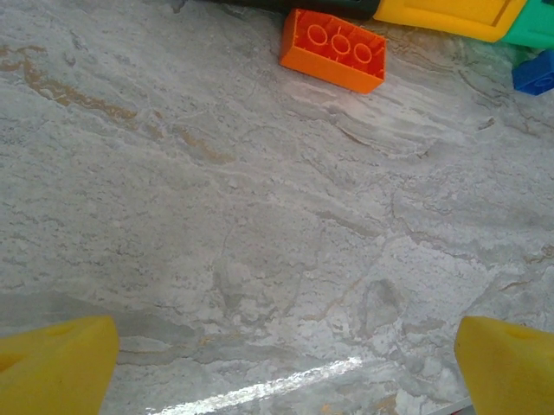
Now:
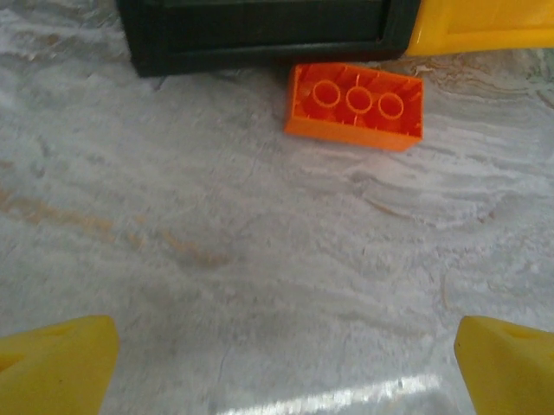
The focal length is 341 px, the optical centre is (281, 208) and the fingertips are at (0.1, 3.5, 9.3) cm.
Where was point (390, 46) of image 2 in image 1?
[365, 7]
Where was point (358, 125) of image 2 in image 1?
[340, 62]
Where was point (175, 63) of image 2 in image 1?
out of view
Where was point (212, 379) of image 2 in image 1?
[217, 253]
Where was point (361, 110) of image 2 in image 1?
[342, 52]
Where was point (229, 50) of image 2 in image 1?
out of view
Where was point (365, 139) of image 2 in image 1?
[341, 78]
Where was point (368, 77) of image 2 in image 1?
[347, 29]
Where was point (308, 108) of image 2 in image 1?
[304, 43]
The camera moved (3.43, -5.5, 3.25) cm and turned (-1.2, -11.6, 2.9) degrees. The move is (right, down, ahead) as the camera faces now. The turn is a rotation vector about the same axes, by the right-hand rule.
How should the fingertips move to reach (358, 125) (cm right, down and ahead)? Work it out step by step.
In image 1: (340, 62)
Lens distortion: small
Corrected for the turn = (340, 62) rotated by (1.2, 11.6, -2.9) degrees = (407, 40)
Disparity in y = 40 - 125 = -85 px
Pixels from centre = 40 - 208 = -168 px
Depth = (focal length * move down - pixels from centre * move ahead) / disparity = (341 * (-5.5) - (-168) * 3.25) / (-85) = (-1875.5 - (-546)) / (-85) = -1329.5 / (-85) = 15.6 cm
Right of the camera = (x - centre x) * depth / focal length = (358 - 281) * 15.6 / 341 = 3.5 cm
Down from the camera = (y - centre y) * depth / focal length = (125 - 208) * 15.6 / 341 = -3.8 cm
Offset = (right, down, depth) - fingertips = (3.5, -3.8, 15.6) - (0.1, 3.5, 9.3) = (3.4, -7.3, 6.3) cm
Would the fingertips close on that exact spot? no
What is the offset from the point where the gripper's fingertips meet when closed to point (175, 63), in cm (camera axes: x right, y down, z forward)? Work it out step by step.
In image 1: out of view, so can't triangulate
Depth: about 13.5 cm
Right of the camera = (x - centre x) * depth / focal length = (175 - 281) * 13.5 / 341 = -4.2 cm
Down from the camera = (y - centre y) * depth / focal length = (63 - 208) * 13.5 / 341 = -5.7 cm
Offset = (right, down, depth) - fingertips = (-4.2, -5.7, 13.5) - (0.1, 3.5, 9.3) = (-4.3, -9.2, 4.2) cm
Would the fingertips close on that exact spot? no
